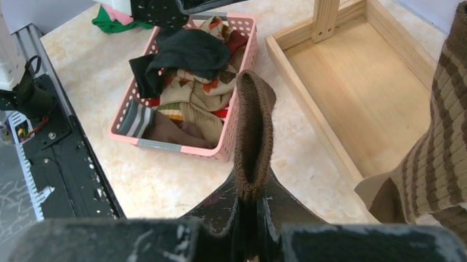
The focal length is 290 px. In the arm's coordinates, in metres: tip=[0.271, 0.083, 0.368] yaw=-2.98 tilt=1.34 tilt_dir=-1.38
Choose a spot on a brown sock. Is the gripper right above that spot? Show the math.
Brown sock: at (256, 95)
Going straight down, the gripper lands at: (254, 164)
Offset right in the picture ≈ 0.006 m
Offset up in the picture ≈ 0.017 m
Picture right, in the arm's axes = (cos(yaw), sin(yaw)) = (cos(-2.98), sin(-2.98)) = (-0.987, -0.161)
Picture up, in the arm's axes = (-sin(yaw), cos(yaw)) = (0.161, -0.987)
Move = offset right × picture right + offset up × picture up = 0.006 × (-0.987, -0.161) + 0.017 × (0.161, -0.987) = (-0.003, -0.018) m
New position = tip + move = (0.271, 0.083) + (-0.003, -0.018) = (0.268, 0.065) m
Distance to move = √((-0.003)² + (-0.018)²) = 0.018 m
Lined up (within 0.02 m)? 0.018 < 0.02, so yes
